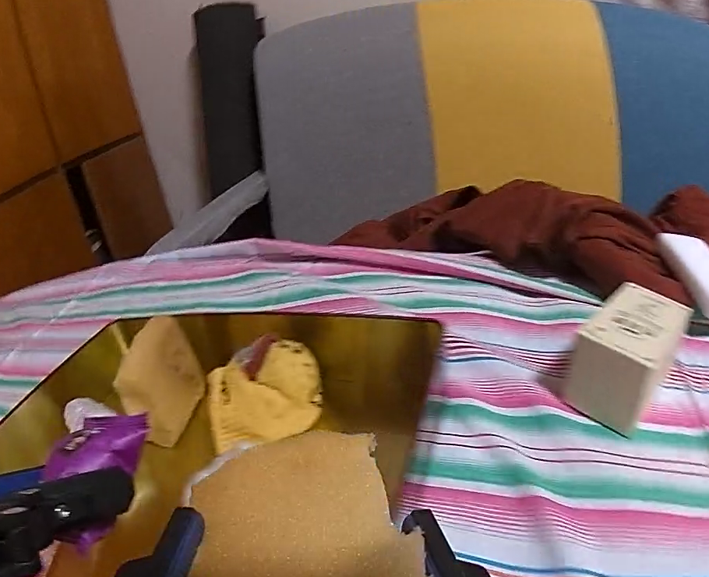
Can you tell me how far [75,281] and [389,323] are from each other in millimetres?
560

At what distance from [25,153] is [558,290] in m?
1.11

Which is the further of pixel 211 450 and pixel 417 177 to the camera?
pixel 417 177

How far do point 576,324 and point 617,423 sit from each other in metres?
0.12

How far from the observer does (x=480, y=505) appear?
0.702 ft

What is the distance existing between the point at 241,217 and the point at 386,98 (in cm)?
40.8

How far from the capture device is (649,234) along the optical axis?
387mm

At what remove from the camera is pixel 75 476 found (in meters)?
0.14

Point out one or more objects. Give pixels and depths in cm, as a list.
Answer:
- torn yellow sponge (303, 572): 8.5 cm
- three-coloured chair (505, 105): 86.5 cm
- bench (575, 549): 18.2 cm
- cream box (623, 355): 22.9 cm
- dark red garment (575, 221): 38.5 cm

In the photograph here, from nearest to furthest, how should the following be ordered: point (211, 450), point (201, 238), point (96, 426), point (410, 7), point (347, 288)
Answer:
point (96, 426) < point (211, 450) < point (347, 288) < point (201, 238) < point (410, 7)

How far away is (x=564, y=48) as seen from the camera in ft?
2.64

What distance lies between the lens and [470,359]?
31.6 centimetres

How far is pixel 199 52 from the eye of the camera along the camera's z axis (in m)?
1.10

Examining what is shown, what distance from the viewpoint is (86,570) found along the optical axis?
0.651 ft

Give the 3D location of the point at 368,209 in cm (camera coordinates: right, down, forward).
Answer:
(3.2, -16.7, 100.4)

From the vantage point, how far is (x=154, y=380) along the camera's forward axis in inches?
10.73

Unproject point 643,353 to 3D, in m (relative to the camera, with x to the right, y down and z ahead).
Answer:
(0.158, 0.026, 0.226)

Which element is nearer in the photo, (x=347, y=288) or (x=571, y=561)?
(x=571, y=561)
